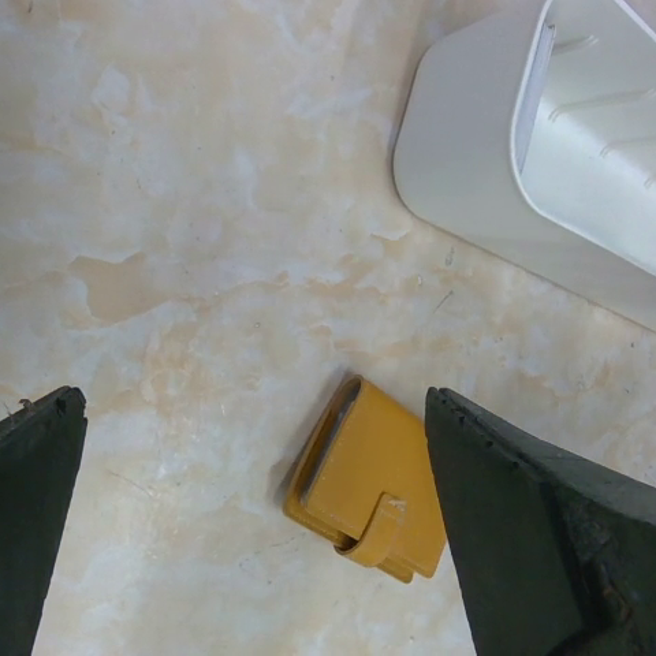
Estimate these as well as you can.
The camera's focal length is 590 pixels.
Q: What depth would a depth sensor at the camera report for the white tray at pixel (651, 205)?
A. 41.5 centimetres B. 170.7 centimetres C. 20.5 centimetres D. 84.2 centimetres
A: A
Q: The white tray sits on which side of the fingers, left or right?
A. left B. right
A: B
